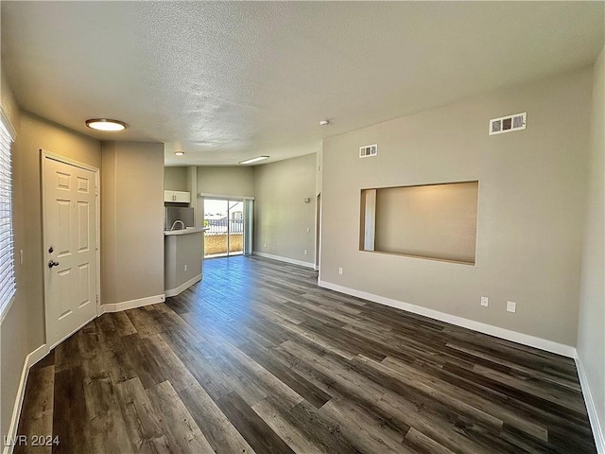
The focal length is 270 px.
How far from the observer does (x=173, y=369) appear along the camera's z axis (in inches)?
98.7

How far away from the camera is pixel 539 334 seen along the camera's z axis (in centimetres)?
288

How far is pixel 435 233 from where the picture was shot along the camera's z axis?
13.7 ft

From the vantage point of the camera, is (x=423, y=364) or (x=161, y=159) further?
(x=161, y=159)

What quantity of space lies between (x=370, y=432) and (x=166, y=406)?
59.3 inches

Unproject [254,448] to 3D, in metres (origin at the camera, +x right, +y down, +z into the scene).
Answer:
(-0.30, 1.39, 1.66)

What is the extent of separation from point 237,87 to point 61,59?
134cm

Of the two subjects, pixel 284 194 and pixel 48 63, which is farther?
pixel 284 194

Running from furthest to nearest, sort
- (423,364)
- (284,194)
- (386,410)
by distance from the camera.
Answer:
1. (284,194)
2. (423,364)
3. (386,410)

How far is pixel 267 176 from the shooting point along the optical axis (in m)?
8.69

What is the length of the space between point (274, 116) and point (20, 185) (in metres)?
2.73

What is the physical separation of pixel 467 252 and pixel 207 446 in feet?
12.6

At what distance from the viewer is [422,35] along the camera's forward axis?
1.94 meters

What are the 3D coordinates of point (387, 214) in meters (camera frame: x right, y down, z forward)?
(1.51, -0.23, 4.75)

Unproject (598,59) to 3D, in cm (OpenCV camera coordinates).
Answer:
(252, -143, 227)

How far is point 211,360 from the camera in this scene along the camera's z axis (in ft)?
8.70

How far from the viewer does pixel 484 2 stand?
1655 mm

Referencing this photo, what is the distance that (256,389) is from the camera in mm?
2232

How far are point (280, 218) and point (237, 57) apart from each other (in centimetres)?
633

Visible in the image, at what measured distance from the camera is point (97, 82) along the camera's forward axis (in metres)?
2.37

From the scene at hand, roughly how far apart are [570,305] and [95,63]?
4.83 meters

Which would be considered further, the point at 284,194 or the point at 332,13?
the point at 284,194

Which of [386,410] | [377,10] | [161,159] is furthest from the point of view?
[161,159]
